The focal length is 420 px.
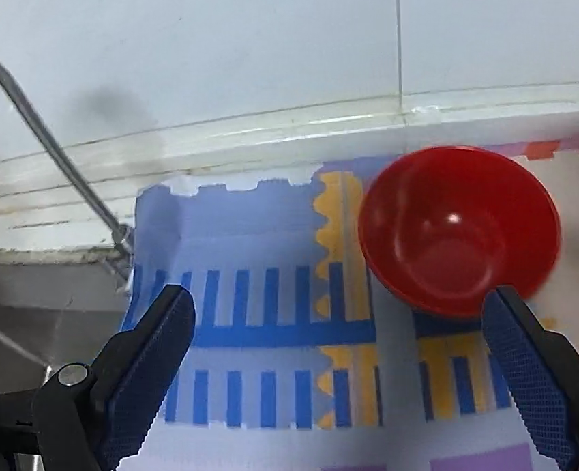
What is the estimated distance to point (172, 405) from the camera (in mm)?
261

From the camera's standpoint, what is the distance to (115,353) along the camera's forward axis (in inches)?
3.39

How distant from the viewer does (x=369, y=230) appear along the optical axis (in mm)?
242

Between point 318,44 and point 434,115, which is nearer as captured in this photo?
point 318,44

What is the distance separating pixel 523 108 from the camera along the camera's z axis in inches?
11.28

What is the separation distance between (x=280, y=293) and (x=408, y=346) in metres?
0.09

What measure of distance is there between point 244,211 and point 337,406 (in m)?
0.16

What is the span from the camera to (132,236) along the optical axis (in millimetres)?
301

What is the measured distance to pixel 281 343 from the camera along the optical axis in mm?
271

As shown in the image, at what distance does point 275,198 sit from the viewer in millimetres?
325

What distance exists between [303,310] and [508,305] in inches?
7.57

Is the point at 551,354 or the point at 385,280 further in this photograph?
the point at 385,280

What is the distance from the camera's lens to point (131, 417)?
3.13 inches

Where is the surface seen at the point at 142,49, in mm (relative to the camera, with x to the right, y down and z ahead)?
(-108, -127, 264)

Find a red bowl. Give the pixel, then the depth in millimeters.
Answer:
(459,229), 271 millimeters

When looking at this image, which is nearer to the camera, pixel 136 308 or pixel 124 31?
pixel 124 31

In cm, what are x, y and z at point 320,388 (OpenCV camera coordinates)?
(1.7, 9.6, 24.9)

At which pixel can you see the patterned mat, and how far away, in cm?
[269,396], 25.3 cm

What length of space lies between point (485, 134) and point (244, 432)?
0.28 m

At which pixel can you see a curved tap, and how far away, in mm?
[10, 83], 179 mm
